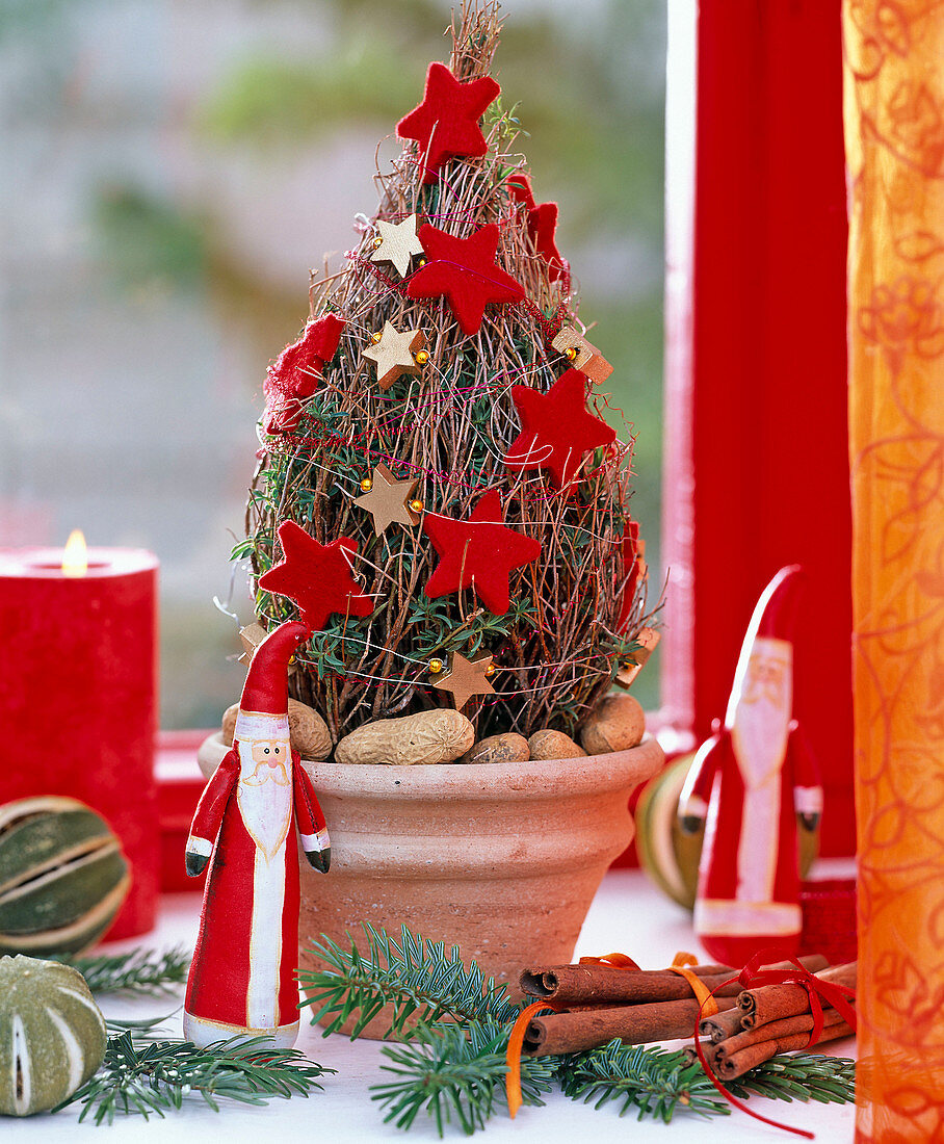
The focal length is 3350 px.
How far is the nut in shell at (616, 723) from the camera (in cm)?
107.2
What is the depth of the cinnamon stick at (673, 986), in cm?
103.4
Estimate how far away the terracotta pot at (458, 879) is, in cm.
104.4
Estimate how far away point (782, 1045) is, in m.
1.012
